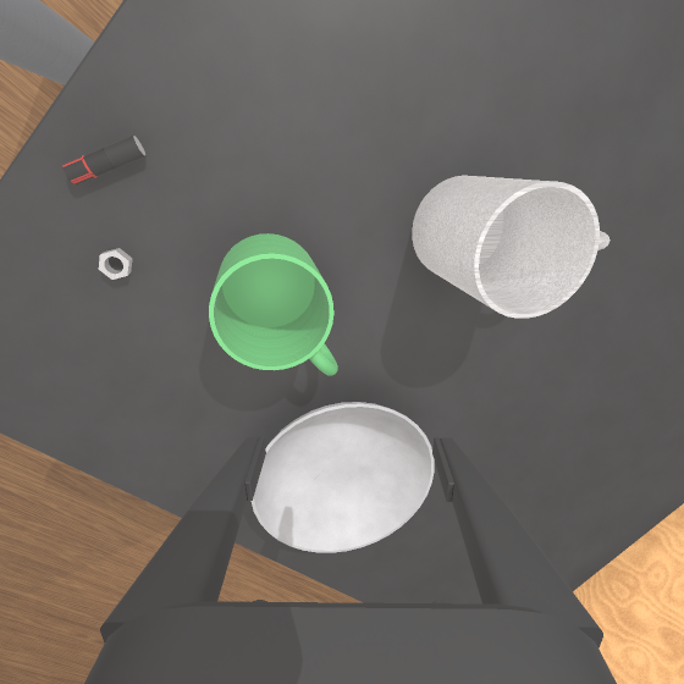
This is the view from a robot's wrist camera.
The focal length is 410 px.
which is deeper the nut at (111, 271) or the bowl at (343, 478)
the bowl
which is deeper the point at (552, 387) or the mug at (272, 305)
the point at (552, 387)
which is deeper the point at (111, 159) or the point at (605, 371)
the point at (605, 371)
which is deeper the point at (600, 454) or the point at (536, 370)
the point at (600, 454)
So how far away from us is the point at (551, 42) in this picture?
30.7 cm
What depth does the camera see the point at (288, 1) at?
26.7 cm
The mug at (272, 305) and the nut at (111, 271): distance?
12.0 cm
